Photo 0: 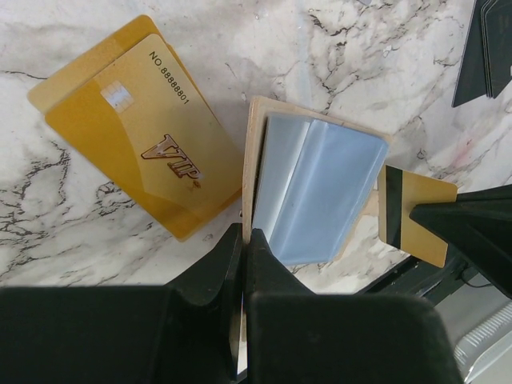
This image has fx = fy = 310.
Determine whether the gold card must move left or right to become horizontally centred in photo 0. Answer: right
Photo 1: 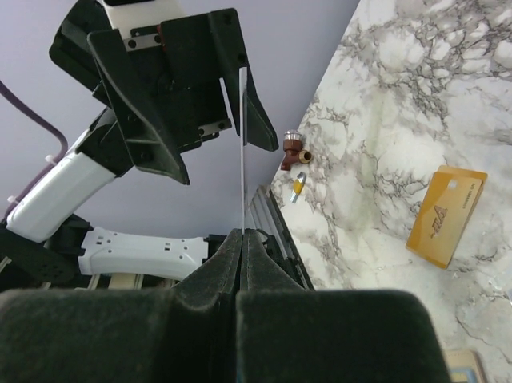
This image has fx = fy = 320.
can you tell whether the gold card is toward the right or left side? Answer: right
